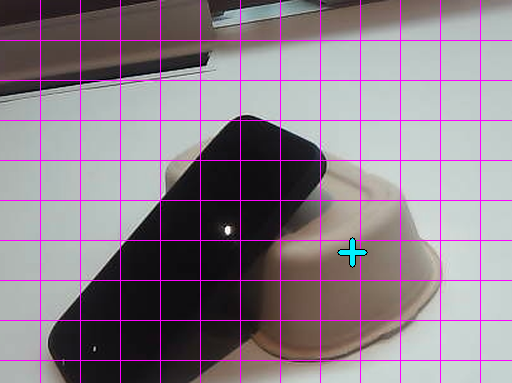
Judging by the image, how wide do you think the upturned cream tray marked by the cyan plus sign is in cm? 7.7
